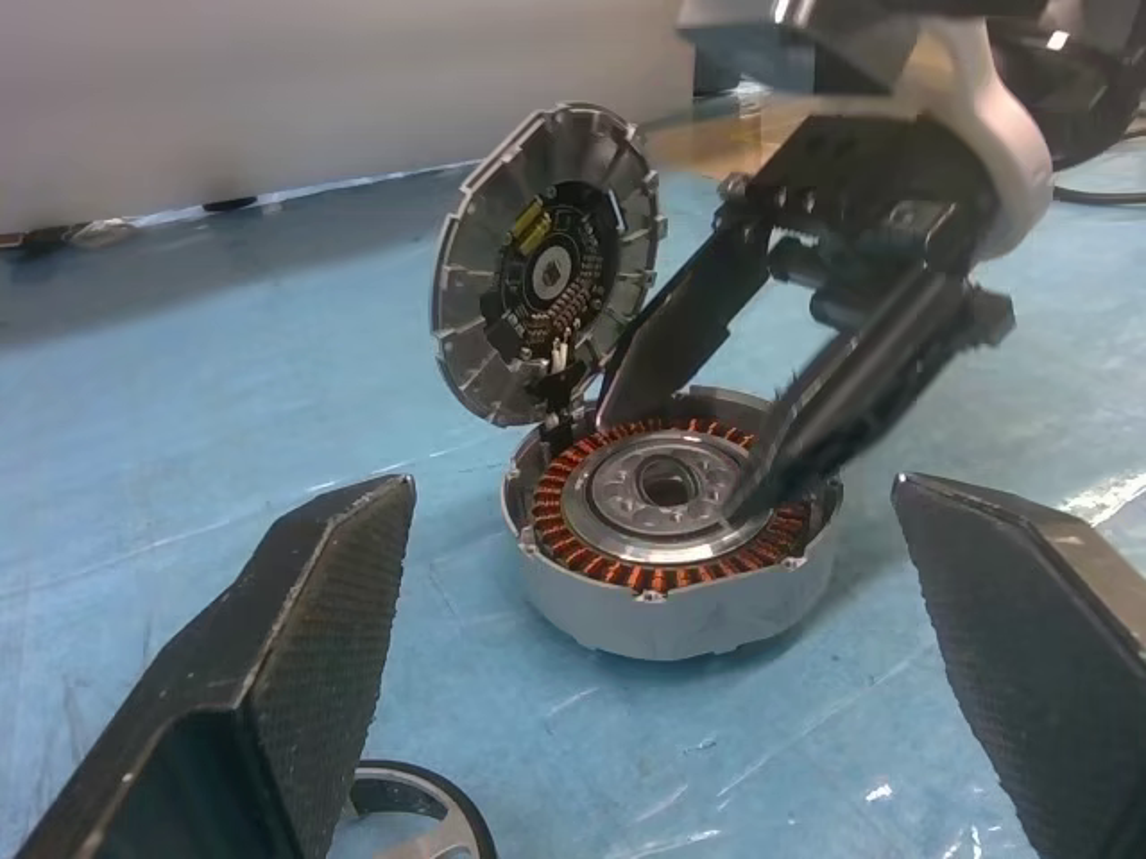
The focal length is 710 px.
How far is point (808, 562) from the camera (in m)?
0.170
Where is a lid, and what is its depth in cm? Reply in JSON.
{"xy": [547, 255], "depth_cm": 19.8}
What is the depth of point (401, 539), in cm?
10.1
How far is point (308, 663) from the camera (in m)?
0.070
